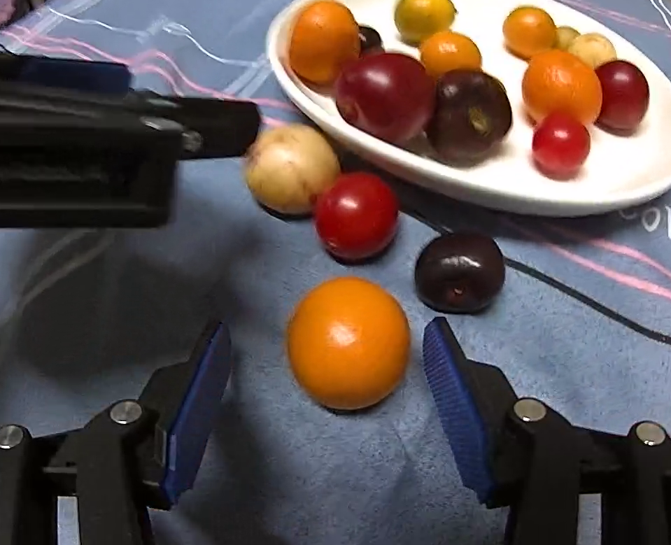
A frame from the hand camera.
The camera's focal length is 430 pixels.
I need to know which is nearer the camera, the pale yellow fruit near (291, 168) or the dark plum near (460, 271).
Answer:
the dark plum
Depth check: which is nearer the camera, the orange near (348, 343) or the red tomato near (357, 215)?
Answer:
the orange
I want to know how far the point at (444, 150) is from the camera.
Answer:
17.7 cm
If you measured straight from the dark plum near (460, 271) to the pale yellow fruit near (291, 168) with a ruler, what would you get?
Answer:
7.6 cm
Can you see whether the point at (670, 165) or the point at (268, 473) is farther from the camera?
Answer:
the point at (670, 165)
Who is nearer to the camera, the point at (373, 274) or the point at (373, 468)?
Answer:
the point at (373, 468)
